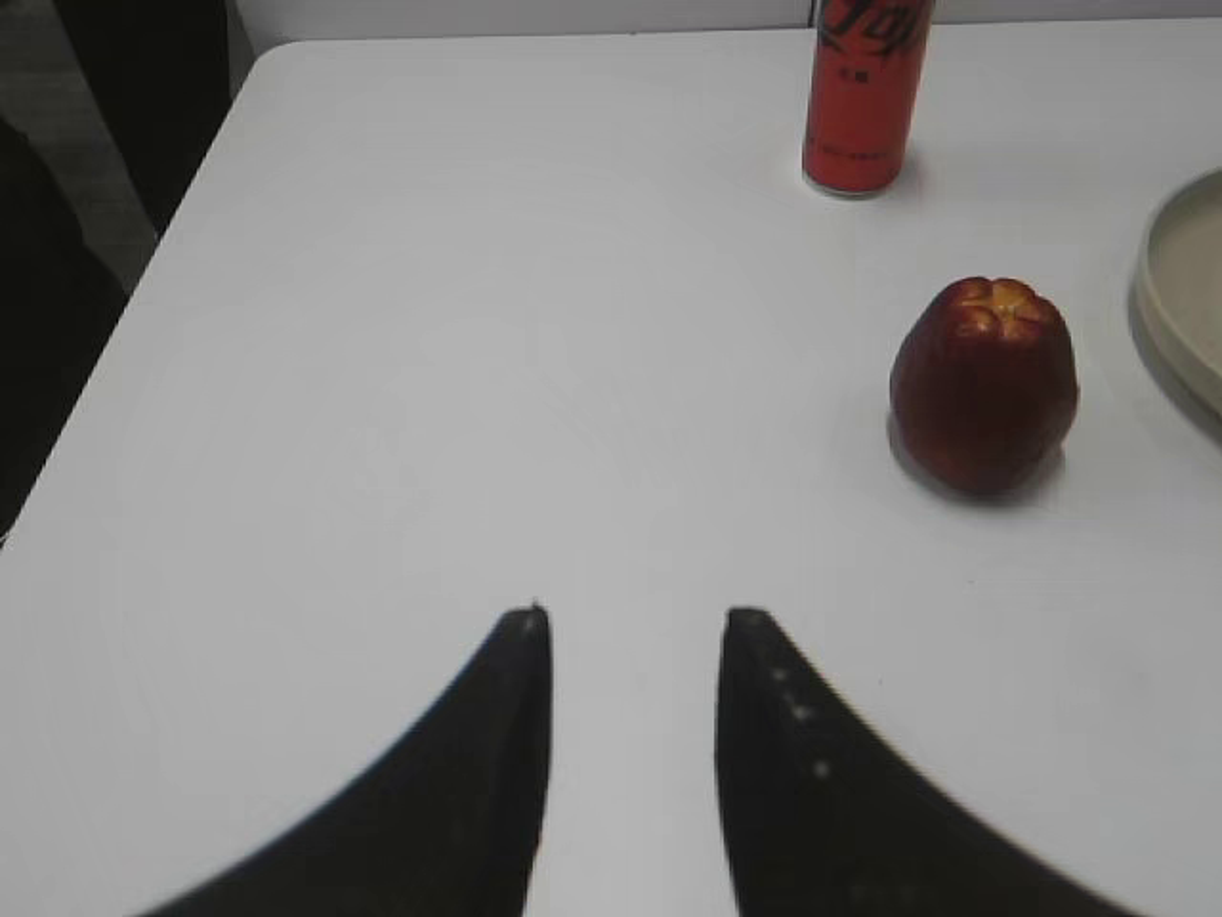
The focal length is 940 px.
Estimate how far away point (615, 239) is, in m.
0.489
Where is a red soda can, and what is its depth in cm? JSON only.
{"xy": [867, 98], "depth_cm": 46.6}
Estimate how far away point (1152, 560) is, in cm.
36.2
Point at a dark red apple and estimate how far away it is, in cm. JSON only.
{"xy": [984, 386], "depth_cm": 34.0}
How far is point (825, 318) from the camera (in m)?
0.449
